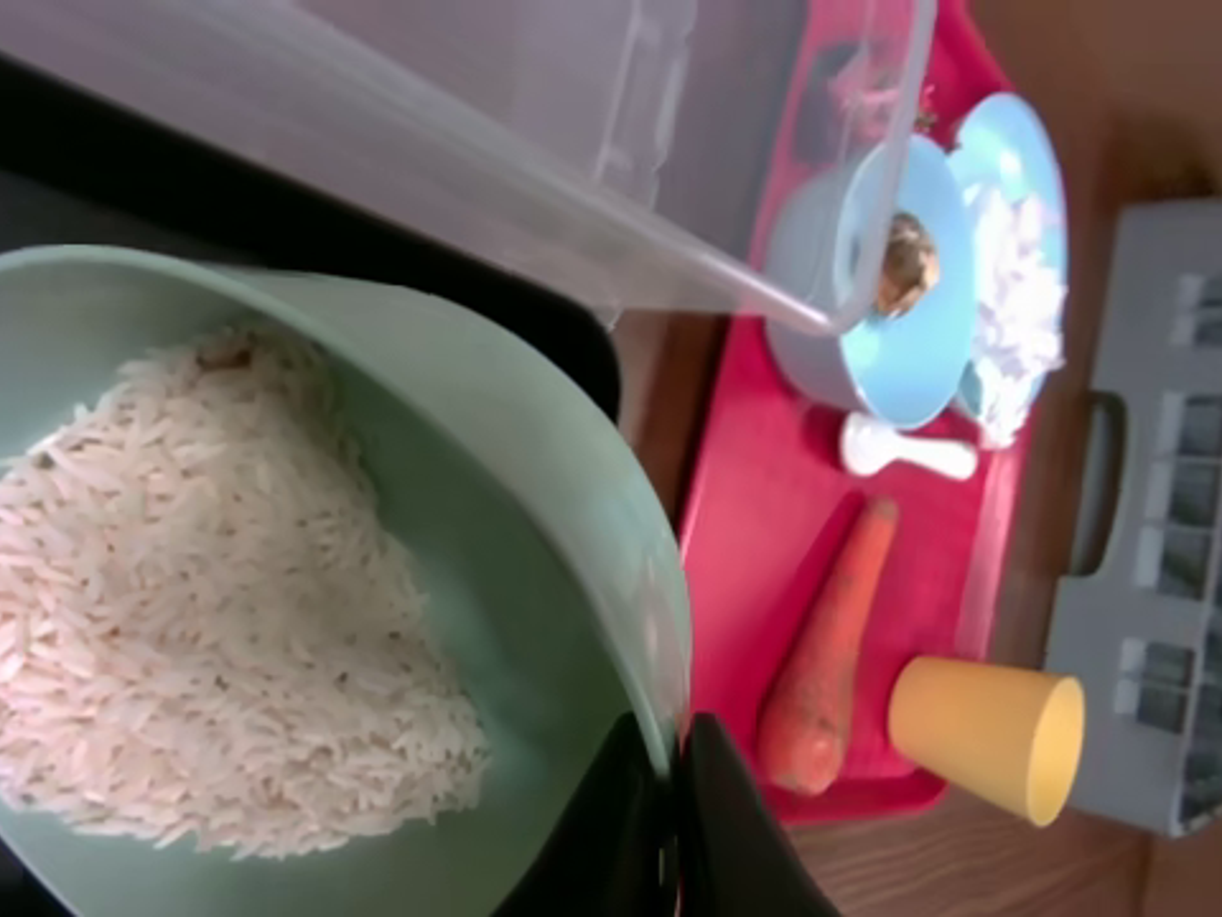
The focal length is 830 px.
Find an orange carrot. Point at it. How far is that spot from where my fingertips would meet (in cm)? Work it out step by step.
Where the fingertips would meet: pixel (667, 753), depth ≈ 9.5 cm
Orange carrot: pixel (808, 711), depth ≈ 34.8 cm
Forward = object depth - fingertip depth = 34.8 - 9.5 = 25.3 cm
Right of the fingertips ≈ 5.7 cm
Down from the fingertips ≈ 7.2 cm
Distance = √(forward² + right² + down²) = √(25.3² + 5.7² + 7.2²) = 26.9 cm
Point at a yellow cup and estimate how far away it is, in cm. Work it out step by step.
Pixel: (989, 722)
Edge pixels: (902, 675), (1078, 763)
Size in the image = √((1078 - 902)² + (763 - 675)²) = 197 px
Actual size ≈ 9.8 cm
Depth = focal length × actual size / size in the image = 830 × 9.8 / 197 = 41.3 cm
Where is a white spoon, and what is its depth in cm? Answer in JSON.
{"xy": [874, 444], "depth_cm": 39.5}
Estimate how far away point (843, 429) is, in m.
0.378
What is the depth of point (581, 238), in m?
0.178
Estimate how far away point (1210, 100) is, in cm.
60.8
